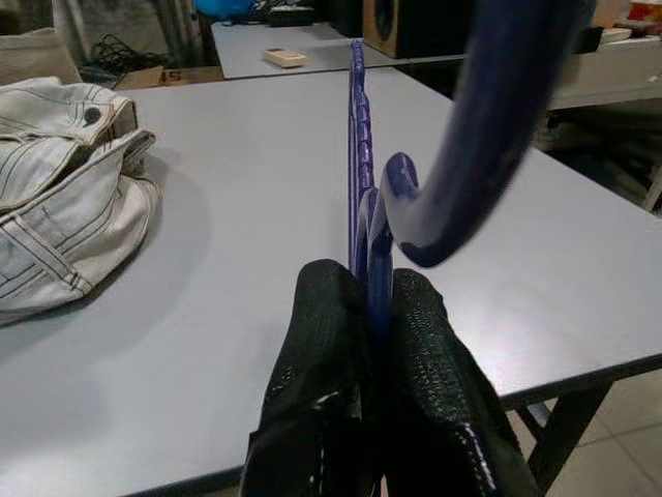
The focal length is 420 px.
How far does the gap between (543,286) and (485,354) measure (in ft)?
0.274

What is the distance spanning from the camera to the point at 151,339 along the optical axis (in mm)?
250

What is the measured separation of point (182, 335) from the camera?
251 millimetres

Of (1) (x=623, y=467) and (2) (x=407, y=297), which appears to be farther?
(1) (x=623, y=467)

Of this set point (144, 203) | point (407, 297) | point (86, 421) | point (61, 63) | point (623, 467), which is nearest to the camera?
point (407, 297)

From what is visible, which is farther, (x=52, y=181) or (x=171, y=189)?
(x=171, y=189)

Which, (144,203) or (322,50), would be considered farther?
(322,50)

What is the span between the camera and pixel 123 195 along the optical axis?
0.318 m

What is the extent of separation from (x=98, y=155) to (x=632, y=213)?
0.439 metres

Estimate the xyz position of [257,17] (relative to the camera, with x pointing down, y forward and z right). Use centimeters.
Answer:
(-67.6, 122.0, -21.8)

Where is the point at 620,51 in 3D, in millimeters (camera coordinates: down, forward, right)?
(-412, 873, 616)

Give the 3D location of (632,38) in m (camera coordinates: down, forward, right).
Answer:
(-0.452, 0.902, 0.662)

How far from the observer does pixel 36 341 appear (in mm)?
249

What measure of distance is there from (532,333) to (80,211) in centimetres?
29.5

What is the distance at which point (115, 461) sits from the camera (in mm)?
189

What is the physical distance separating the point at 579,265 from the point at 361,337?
0.295 metres

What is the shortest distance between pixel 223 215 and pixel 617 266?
12.34 inches

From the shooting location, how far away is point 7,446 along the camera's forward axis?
0.196 meters

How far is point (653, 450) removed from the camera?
848 millimetres

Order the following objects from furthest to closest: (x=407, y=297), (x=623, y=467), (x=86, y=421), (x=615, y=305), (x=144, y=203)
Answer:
(x=623, y=467)
(x=144, y=203)
(x=615, y=305)
(x=86, y=421)
(x=407, y=297)

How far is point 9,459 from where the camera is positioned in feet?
0.629

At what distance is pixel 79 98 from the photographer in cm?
37.5

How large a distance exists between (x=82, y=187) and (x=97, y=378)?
12.4 cm
